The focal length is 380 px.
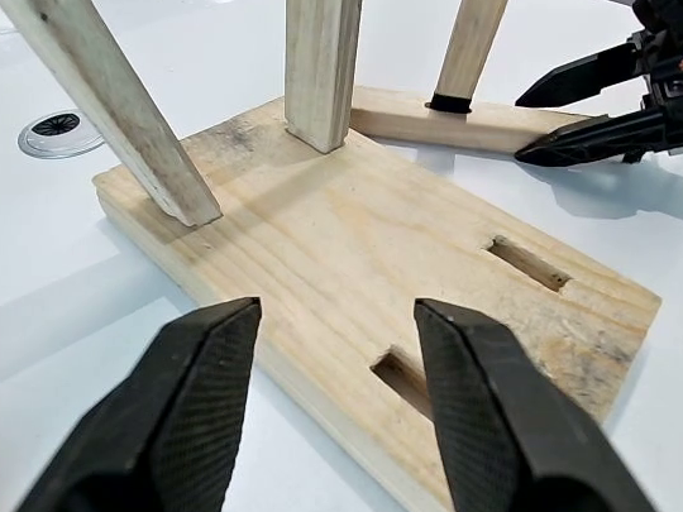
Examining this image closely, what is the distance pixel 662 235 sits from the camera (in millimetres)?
234

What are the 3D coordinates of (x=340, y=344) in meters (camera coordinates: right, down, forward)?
(0.000, 0.034, 0.142)

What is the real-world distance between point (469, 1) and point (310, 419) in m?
0.250

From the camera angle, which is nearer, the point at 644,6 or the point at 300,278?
the point at 300,278

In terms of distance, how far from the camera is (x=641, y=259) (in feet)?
0.718

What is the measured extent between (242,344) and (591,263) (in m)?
0.169

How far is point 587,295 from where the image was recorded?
168 mm

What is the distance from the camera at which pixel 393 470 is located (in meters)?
0.119

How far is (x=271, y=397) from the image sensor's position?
149mm

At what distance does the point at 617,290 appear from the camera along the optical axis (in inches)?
6.74

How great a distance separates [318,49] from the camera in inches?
7.98

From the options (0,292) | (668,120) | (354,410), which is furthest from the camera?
(668,120)

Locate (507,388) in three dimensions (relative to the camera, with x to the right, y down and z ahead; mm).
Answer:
(25, 20, 58)

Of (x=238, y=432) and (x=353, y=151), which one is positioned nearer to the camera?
(x=238, y=432)

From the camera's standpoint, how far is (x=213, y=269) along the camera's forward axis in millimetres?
163

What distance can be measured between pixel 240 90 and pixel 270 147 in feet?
0.408

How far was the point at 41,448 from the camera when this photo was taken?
131 millimetres

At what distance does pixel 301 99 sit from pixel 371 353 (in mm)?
154

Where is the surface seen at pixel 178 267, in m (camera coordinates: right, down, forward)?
(-0.073, 0.005, 0.170)

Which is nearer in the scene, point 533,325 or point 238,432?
point 238,432

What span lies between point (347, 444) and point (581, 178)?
0.786ft

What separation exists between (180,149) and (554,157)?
238 millimetres

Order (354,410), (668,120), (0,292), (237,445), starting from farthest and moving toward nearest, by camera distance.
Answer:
1. (668,120)
2. (0,292)
3. (354,410)
4. (237,445)
